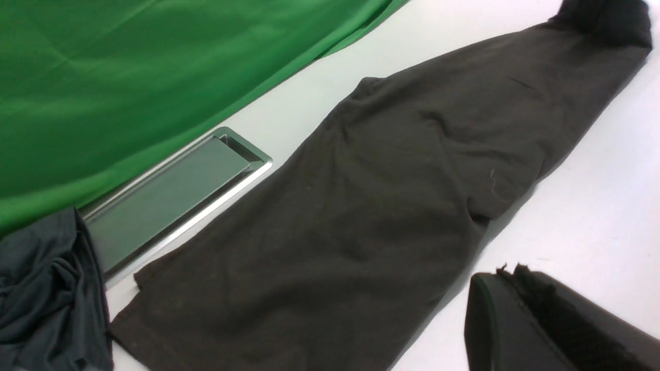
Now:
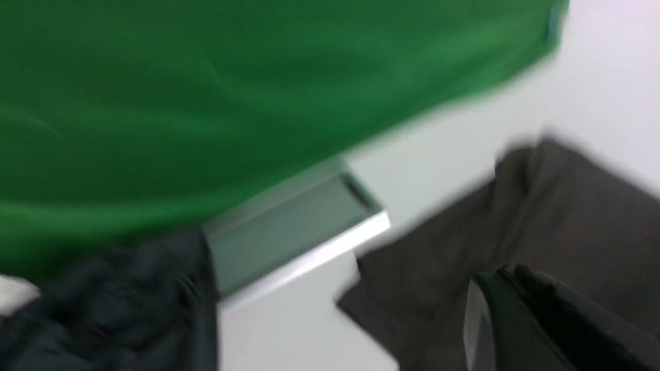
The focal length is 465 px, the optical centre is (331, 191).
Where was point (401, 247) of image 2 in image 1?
[283, 188]
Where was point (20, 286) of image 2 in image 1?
out of view
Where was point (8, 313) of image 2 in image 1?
out of view
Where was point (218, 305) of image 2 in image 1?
[105, 283]
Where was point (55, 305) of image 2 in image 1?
out of view
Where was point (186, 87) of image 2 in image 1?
[21, 61]
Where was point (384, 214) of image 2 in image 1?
[266, 163]
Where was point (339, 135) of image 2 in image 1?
[210, 95]
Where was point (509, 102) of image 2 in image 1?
[374, 40]
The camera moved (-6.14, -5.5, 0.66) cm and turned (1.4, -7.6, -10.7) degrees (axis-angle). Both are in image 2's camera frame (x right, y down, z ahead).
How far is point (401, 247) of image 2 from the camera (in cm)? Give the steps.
Same point in image 1: (283, 188)
Lens distortion: small
With the camera's turn undone = (283, 188) rotated by (-1.4, 7.6, 10.7) degrees = (345, 196)
Shift in x = 345 - 401 = -56 px
Pixels from centre = 345 - 331 = 14 px
Depth = (focal length * move right - pixels from centre * move ahead) / shift = (465 * (-6.14) - 14 * 0.66) / (-56) = (-2855.1 - 9.24) / (-56) = -2864.34 / (-56) = 51.1 cm
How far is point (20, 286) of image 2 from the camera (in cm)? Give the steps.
Same point in image 1: out of view, so can't triangulate
Estimated depth ≈ 46.3 cm
